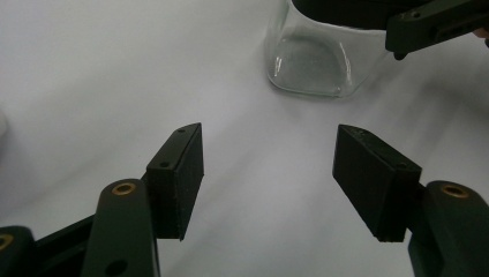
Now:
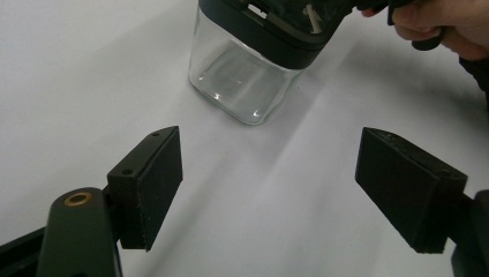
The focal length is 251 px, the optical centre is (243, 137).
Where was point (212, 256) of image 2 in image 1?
[266, 177]
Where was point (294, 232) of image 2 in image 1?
hidden
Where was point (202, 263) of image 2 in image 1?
[257, 181]
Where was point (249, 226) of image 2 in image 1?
[300, 160]
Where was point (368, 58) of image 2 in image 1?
hidden
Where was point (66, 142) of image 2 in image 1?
[154, 71]
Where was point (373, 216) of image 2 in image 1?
hidden
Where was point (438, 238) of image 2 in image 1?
on the gripper
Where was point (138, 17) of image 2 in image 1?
out of view
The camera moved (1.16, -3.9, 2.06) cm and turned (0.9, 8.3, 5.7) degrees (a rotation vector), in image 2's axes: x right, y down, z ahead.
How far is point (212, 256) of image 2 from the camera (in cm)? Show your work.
Match in image 1: (266, 177)
Lens distortion: small
Corrected for the turn = (266, 177) rotated by (-0.9, -8.3, -5.7) degrees = (234, 180)
Parallax in y = 180 - 256 = -76 px
Pixels from centre = 180 - 137 = 43 px
Depth = (focal length * move down - pixels from centre * move ahead) / parallax = (251 * (-3.9) - 43 * 2.06) / (-76) = (-978.9 - 88.58) / (-76) = -1067.48 / (-76) = 14.0 cm
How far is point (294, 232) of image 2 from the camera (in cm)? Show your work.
Match in image 1: hidden, so can't triangulate
Depth by eye ≈ 15.9 cm
